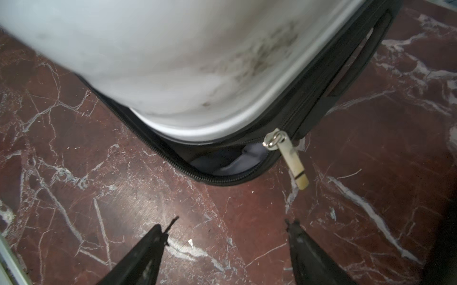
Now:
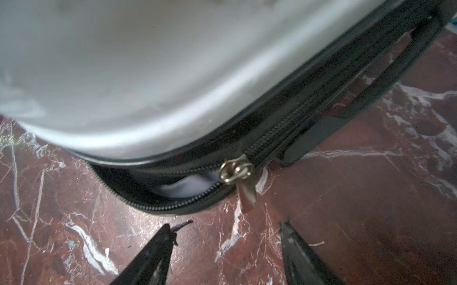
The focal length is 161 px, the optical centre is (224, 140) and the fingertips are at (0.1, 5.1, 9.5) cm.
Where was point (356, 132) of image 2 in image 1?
[360, 84]
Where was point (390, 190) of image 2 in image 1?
[394, 117]
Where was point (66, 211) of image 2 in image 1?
[135, 225]
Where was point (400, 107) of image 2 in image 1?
[384, 56]
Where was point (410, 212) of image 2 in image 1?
[410, 128]
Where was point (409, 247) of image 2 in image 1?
[417, 152]
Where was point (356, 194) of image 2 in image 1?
[372, 128]
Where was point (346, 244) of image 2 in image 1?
[376, 164]
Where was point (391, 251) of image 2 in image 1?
[406, 158]
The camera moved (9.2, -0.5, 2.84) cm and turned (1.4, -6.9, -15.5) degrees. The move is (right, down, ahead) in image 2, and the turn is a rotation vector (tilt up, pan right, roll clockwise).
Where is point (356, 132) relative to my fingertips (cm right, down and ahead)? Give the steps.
Same point in image 1: (360, 84)
Lens distortion: small
Corrected for the turn = (360, 84) rotated by (-1.4, 6.9, 15.5) degrees = (407, 127)
Shift in x = 407 − 356 = 51 px
Pixels from centre = 407 − 224 = 183 px
Depth = (focal length × move right − pixels from centre × move ahead) / shift = (161 × 9.2 − 183 × 2.84) / 51 = (1481.2 − 519.72) / 51 = 961.48 / 51 = 18.9 cm
Right of the camera = (x − centre x) × depth / focal length = (356 − 224) × 18.9 / 161 = 15.5 cm
Down from the camera = (y − centre y) × depth / focal length = (132 − 140) × 18.9 / 161 = -0.9 cm
Offset = (right, down, depth) − fingertips = (15.5, -0.9, 18.9) − (0.1, 5.1, 9.5) = (15.4, -6.0, 9.4) cm
If I closed now, would that point be between the fingertips? no
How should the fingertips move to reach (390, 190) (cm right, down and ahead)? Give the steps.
Same point in image 1: (394, 117)
Lens distortion: small
Corrected for the turn = (394, 117) rotated by (-1.4, 6.9, 15.5) degrees = (441, 174)
Shift in x = 441 − 390 = 51 px
Pixels from centre = 441 − 224 = 217 px
Depth = (focal length × move right − pixels from centre × move ahead) / shift = (161 × 9.2 − 217 × 2.84) / 51 = (1481.2 − 616.28) / 51 = 864.92 / 51 = 17.0 cm
Right of the camera ≈ 17.6 cm
Down from the camera ≈ 4.9 cm
Offset = (right, down, depth) − fingertips = (17.6, 4.9, 17.0) − (0.1, 5.1, 9.5) = (17.5, -0.2, 7.5) cm
If I closed now, would that point be between the fingertips? no
